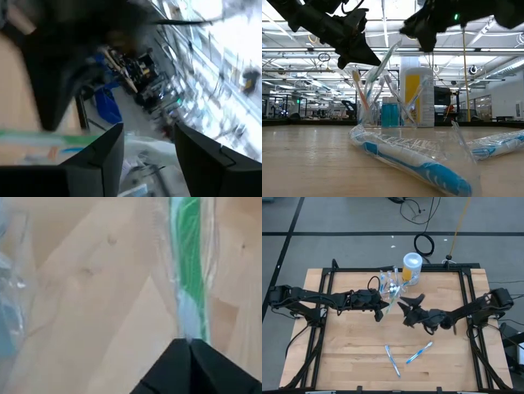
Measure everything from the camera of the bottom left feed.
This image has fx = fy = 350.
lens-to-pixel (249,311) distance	32.9 cm.
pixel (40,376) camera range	26.2 cm.
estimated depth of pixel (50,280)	31.9 cm.
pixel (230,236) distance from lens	39.3 cm.
